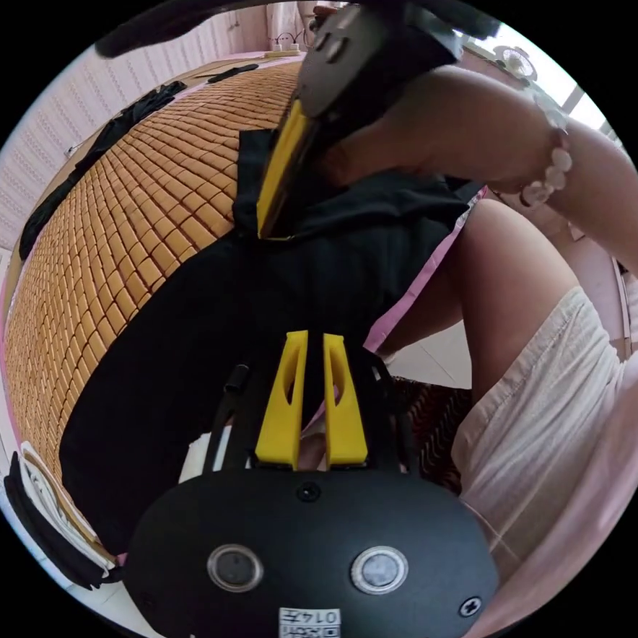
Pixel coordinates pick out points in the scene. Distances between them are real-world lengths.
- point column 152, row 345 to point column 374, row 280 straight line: 29.2 cm.
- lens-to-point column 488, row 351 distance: 23.8 cm.
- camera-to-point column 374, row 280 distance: 24.5 cm.
